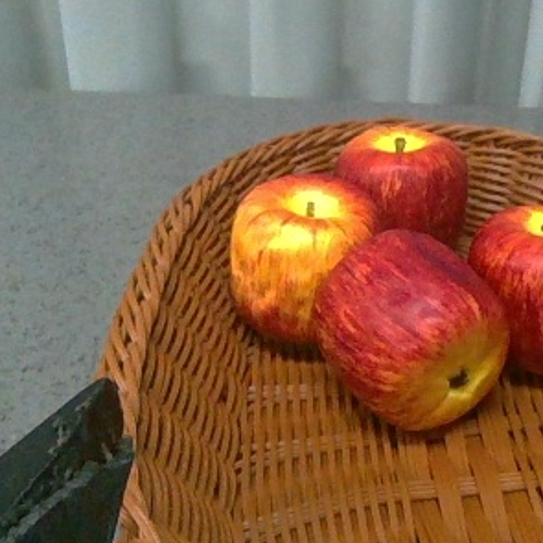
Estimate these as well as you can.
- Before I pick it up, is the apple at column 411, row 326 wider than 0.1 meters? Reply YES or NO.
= NO.
